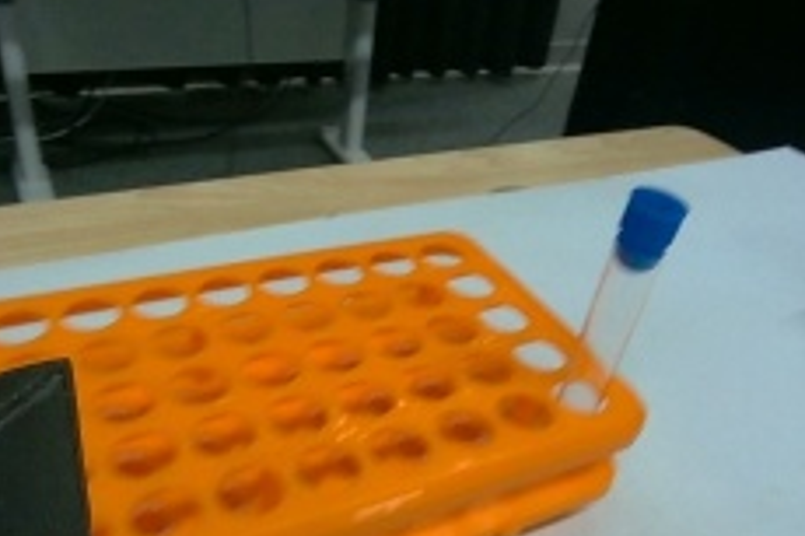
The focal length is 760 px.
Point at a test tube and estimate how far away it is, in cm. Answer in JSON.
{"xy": [656, 211], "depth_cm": 20.3}
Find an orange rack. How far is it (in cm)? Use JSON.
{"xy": [330, 432], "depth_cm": 22.1}
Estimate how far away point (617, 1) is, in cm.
141.3
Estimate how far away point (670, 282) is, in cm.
41.1
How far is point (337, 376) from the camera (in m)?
0.241
